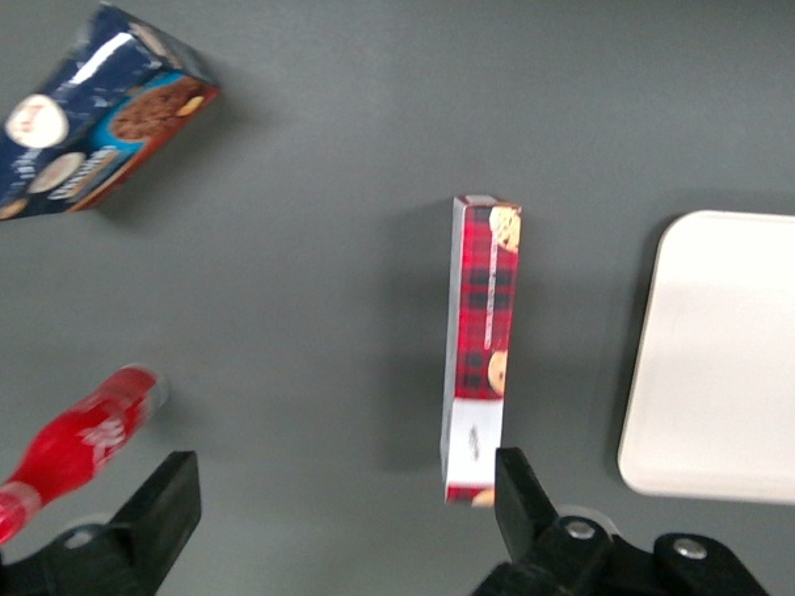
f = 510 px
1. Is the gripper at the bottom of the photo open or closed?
open
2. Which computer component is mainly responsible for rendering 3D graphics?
the graphics card (GPU)
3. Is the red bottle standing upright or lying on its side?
lying on its side
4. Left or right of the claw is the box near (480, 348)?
Right
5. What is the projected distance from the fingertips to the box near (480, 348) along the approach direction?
0.197m
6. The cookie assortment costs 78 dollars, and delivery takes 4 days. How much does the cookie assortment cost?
The cookie assortment costs 78 dollars.
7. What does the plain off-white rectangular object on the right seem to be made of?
It seems to be made of smooth plastic.
